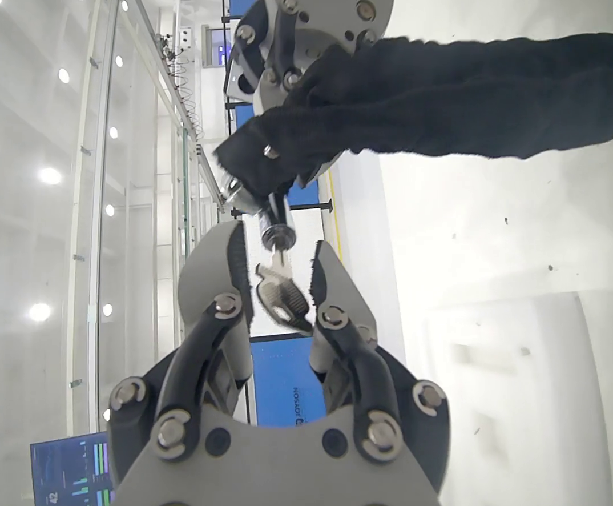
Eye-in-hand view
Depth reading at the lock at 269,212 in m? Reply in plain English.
The z-distance from the camera to the lock at 269,212 is 0.15 meters.
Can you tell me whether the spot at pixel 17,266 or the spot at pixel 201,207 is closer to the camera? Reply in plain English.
In the depth comparison of the spot at pixel 17,266 and the spot at pixel 201,207, the closer one is the spot at pixel 17,266.
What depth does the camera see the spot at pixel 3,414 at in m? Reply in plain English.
From the viewpoint of this photo, the spot at pixel 3,414 is 1.97 meters away.
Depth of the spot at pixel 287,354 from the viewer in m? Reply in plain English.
Measured from the camera, the spot at pixel 287,354 is 2.85 meters away.
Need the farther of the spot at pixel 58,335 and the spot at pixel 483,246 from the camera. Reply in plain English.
Comparing the spot at pixel 58,335 with the spot at pixel 483,246, the object at greater depth is the spot at pixel 58,335.
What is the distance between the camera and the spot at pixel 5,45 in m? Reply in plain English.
The picture puts the spot at pixel 5,45 at a depth of 2.19 meters.
